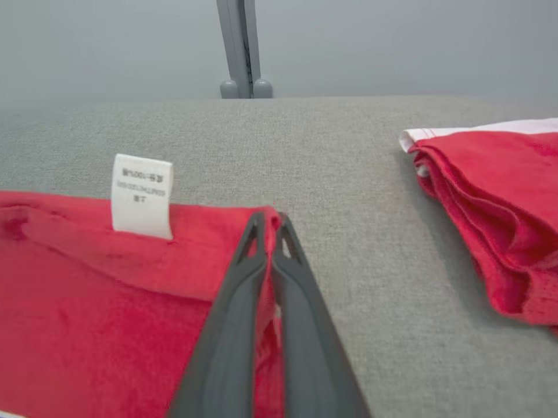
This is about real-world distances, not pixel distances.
Q: Judging from the image, how far is point (157, 68) from point (460, 155)?
A: 59.0 cm
Q: Judging from the image, how far is point (299, 82) from point (533, 44)?
A: 40.9 cm
Q: Judging from the image, how far is point (293, 161) from point (290, 173)?
A: 1.5 cm
Q: Which is closer to the camera if you compare point (178, 52) and point (460, 155)?
A: Point (460, 155)
Q: Nearer to camera: point (533, 44), or point (290, 173)?
A: Point (290, 173)
Q: Which sits further from the lens, point (299, 82) or point (293, 161)?
A: Point (299, 82)
Q: please estimate depth for point (157, 68)
A: 56.6 cm
